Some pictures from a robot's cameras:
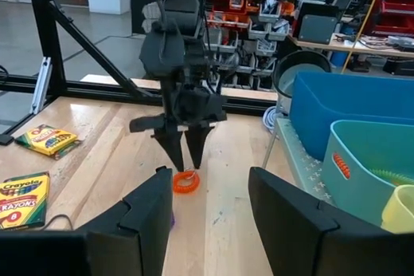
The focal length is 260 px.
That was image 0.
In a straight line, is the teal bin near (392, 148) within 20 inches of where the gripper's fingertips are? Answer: yes
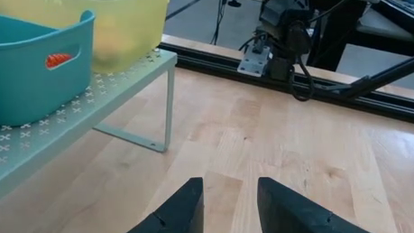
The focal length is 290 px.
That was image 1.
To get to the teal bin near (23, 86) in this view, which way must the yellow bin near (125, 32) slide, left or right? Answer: left
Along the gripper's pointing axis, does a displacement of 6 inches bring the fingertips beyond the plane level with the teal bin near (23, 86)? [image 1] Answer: yes
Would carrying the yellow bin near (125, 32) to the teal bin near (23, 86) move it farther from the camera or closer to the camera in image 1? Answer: closer
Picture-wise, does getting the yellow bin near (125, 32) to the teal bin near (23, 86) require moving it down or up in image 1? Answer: down
